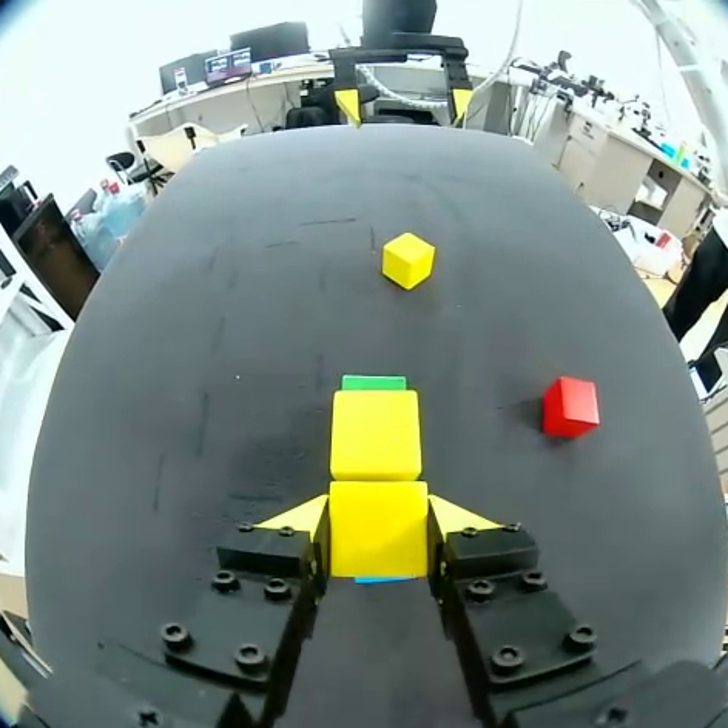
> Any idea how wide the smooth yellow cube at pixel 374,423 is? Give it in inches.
1.1 in
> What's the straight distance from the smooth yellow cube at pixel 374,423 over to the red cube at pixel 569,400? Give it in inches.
5.8 in
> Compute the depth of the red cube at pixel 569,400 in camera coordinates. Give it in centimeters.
18.4 cm
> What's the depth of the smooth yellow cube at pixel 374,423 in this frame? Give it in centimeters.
10.8 cm
